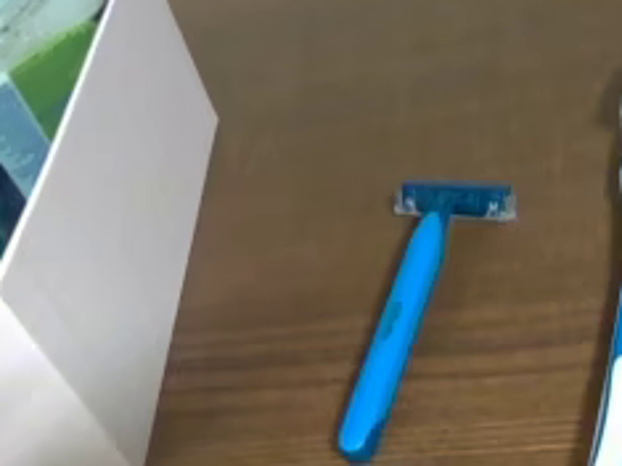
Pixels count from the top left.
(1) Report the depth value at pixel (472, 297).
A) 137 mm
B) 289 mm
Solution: B
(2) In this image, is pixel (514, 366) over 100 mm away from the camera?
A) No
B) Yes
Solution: B
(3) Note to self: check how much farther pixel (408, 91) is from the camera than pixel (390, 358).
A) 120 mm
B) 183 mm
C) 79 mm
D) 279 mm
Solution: A
